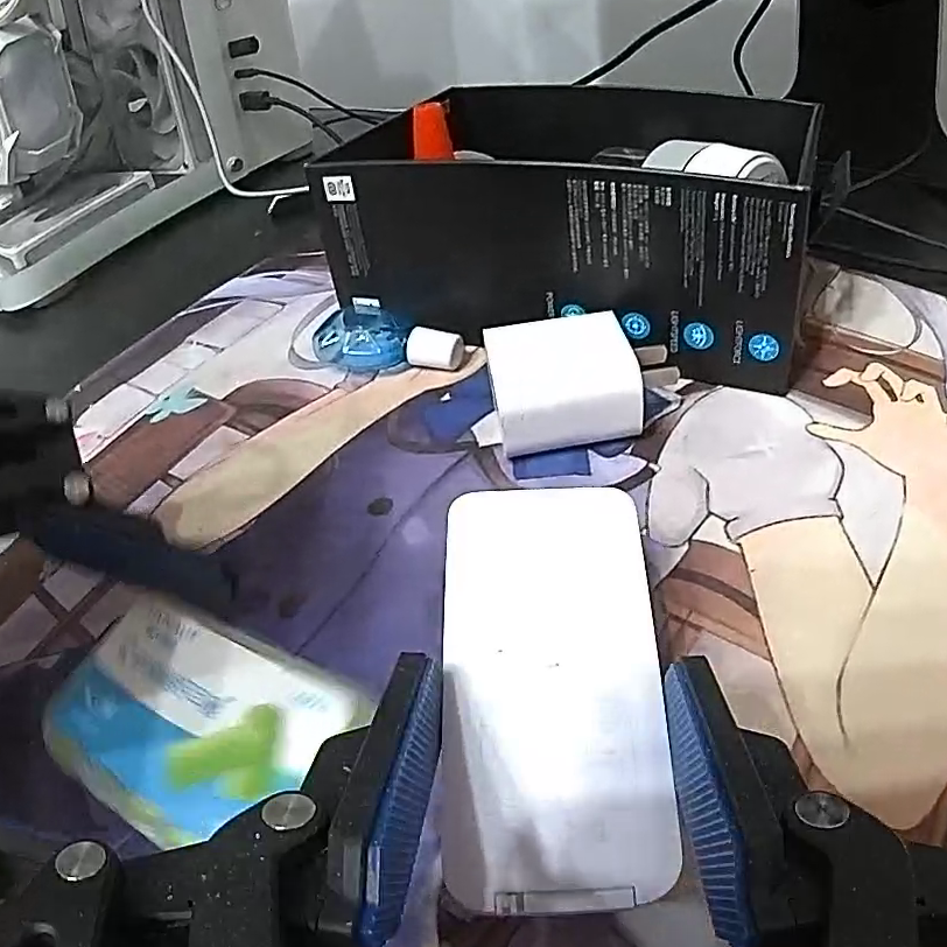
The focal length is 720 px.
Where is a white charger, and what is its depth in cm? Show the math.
Location: (560, 381)
Endpoints: (494, 394), (641, 369)
Size in pixels = √((641 − 494)² + (394 − 369)²) = 149 px
Actual size ≈ 4.2 cm
Distance = focal length × actual size ÷ size in pixels = 720 × 4.2 ÷ 149 = 20.3 cm
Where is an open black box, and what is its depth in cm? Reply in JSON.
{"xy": [566, 241], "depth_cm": 21.7}
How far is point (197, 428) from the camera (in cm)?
24.2
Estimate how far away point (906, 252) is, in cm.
30.6
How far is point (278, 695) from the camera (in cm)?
14.6
